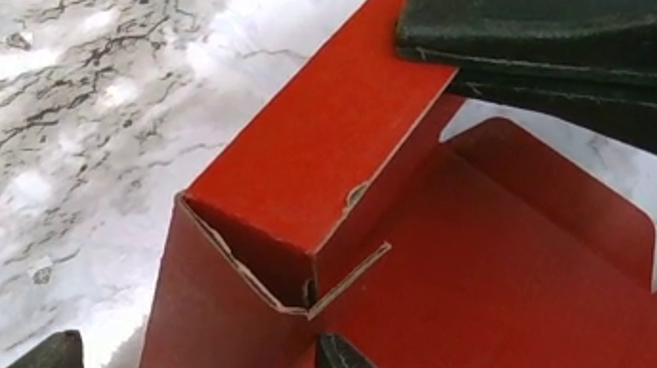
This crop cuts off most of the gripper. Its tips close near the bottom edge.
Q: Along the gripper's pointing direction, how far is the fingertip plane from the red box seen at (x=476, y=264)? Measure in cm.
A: approximately 5.9 cm
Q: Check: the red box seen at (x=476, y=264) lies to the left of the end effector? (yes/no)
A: no
